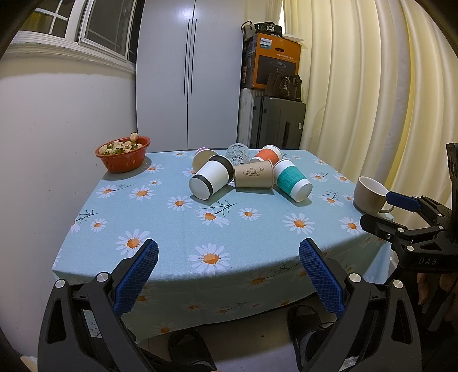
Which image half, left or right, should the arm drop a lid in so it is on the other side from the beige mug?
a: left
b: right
a: left
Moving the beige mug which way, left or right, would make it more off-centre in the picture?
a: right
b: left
a: right
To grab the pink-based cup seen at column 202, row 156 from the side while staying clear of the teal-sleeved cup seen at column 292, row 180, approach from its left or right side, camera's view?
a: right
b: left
b: left
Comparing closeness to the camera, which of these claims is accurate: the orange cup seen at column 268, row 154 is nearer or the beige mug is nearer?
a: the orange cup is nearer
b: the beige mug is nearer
b: the beige mug is nearer
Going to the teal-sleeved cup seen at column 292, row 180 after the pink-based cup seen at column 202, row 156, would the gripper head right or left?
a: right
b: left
a: right
